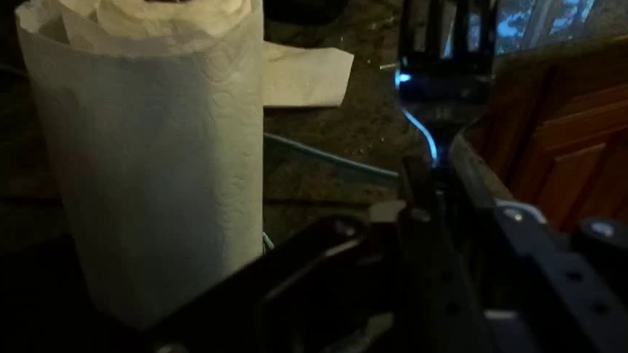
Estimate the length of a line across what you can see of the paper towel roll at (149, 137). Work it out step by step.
Actual size ~ 13.2 cm
Edge pixels: (53, 163), (261, 107)
Apparent size = sqrt((261 - 53)**2 + (163 - 107)**2) = 215 px
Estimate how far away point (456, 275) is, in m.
0.10
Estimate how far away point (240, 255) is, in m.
0.41
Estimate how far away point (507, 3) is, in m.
0.89
